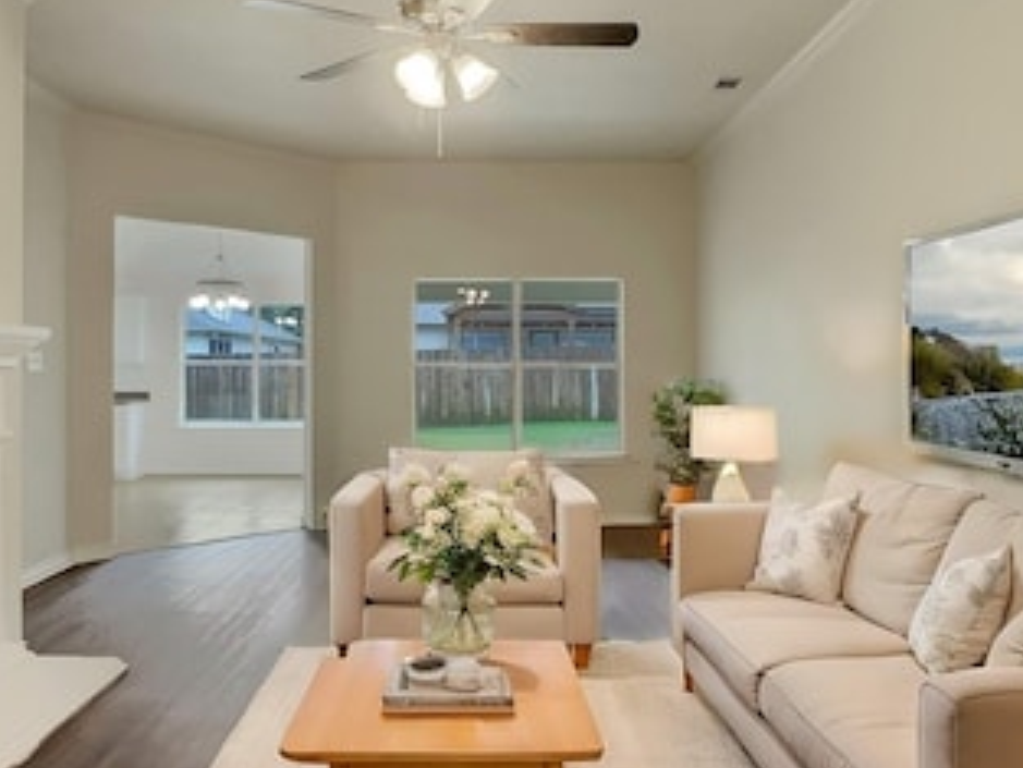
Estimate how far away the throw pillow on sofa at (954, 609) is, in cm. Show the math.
Endpoints: (999, 547), (941, 673)
True size ≈ 37.2 cm
Size in the image = √((999 − 941)² + (673 − 547)²) = 139 px
Focal length ≈ 990 px
Depth = focal length × true size / size in the image = 990 × 37.2 / 139 = 264.9 cm
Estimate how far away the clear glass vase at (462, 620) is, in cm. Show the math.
Endpoints: (446, 583), (446, 657)
True size ≈ 22.0 cm
Size in the image = 657 − 583 = 74 px
Depth = focal length × true size / size in the image = 990 × 22.0 / 74 = 294.3 cm
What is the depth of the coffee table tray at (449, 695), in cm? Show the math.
Endpoints: (382, 692), (514, 696)
True size ≈ 35.1 cm
Size in the image = √((514 − 382)² + (696 − 692)²) = 132 px
Depth = focal length × true size / size in the image = 990 × 35.1 / 132 = 263.2 cm
